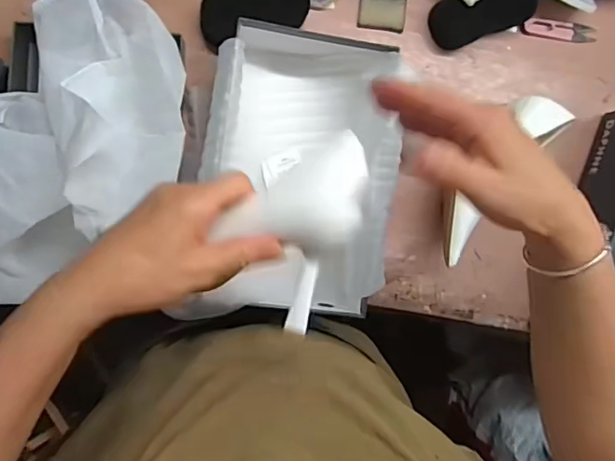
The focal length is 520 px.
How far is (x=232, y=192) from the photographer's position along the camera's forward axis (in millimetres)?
338

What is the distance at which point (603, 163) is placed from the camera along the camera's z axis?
2.135 feet

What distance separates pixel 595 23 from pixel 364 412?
622mm

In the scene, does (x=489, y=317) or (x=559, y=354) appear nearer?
(x=559, y=354)

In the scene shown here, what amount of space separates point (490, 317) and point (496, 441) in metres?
0.28

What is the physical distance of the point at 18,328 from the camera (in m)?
0.30

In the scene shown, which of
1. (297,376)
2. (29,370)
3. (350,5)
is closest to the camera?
(29,370)

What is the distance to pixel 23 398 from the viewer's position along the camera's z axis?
1.004 feet

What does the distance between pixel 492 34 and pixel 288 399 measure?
53.6 cm

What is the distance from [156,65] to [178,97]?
0.04m

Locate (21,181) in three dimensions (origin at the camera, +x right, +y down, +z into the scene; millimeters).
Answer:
(-279, -49, 505)

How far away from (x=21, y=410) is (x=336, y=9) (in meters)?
0.55

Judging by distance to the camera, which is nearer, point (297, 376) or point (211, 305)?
point (297, 376)

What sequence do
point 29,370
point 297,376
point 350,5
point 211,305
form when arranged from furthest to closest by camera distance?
point 350,5, point 211,305, point 297,376, point 29,370

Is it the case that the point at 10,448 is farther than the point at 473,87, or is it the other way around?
the point at 473,87

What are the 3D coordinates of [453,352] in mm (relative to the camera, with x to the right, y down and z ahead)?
(259, 215, 955)

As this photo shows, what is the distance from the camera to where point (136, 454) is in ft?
0.98

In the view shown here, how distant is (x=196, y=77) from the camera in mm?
599

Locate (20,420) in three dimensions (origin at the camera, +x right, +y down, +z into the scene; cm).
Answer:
(-16.7, 11.0, 30.9)

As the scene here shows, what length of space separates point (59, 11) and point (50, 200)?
204 mm

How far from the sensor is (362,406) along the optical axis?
340 millimetres

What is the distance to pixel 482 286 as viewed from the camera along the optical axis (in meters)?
0.67

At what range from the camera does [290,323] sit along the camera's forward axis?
362 mm
